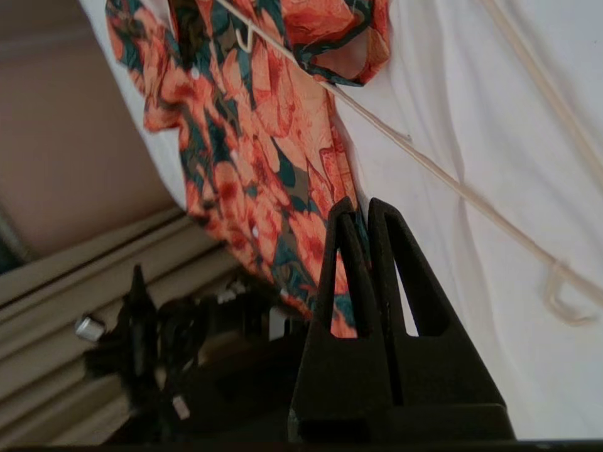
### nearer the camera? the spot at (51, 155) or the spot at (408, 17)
The spot at (408, 17)

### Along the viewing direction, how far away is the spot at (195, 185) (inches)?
Approximately 28 inches

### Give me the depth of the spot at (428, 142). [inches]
Approximately 9 inches

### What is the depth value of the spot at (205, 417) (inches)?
Approximately 19 inches

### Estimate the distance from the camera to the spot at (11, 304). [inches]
Approximately 61 inches

